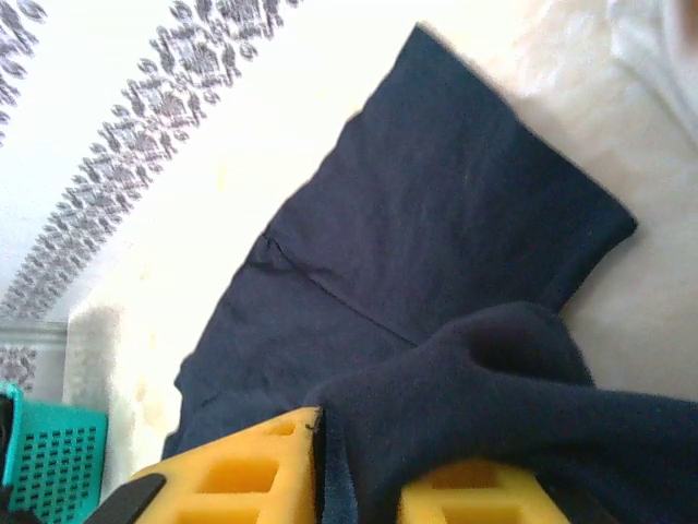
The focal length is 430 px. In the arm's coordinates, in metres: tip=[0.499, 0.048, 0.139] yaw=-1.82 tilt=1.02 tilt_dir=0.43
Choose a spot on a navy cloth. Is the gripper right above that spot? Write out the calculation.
Navy cloth: pixel (440, 215)
Where the gripper would land: (565, 406)
Gap right in the picture ≈ -0.052 m
Gap up in the picture ≈ 0.100 m
Picture right, in the arm's axes = (cos(yaw), sin(yaw)) = (cos(-1.82), sin(-1.82)) = (-0.247, -0.969)
Picture up, in the arm's axes = (-sin(yaw), cos(yaw)) = (0.969, -0.247)
Move = gap right · picture right + gap up · picture up = -0.052 · (-0.247, -0.969) + 0.100 · (0.969, -0.247) = (0.110, 0.026) m
Target = tip + move = (0.499, 0.048) + (0.110, 0.026) = (0.609, 0.074) m
Length of the move = √(0.110² + 0.026²) = 0.113 m
Lined up (within 0.02 m)? 0.113 ≥ 0.02, so no
